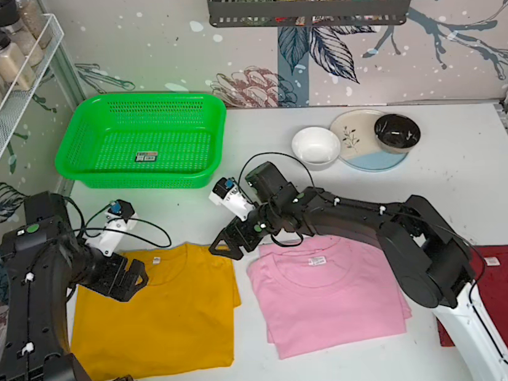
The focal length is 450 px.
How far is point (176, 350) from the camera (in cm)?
83.0
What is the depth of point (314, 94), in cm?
125.9
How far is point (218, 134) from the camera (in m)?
1.06
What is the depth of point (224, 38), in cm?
113.4
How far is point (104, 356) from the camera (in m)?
0.82
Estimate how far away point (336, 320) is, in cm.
86.0
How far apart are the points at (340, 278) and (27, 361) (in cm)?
61.4
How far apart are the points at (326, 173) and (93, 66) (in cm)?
66.7
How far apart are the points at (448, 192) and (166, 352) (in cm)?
71.9
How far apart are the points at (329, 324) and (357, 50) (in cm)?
68.6
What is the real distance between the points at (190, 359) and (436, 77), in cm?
94.2
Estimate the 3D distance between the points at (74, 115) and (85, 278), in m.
0.54
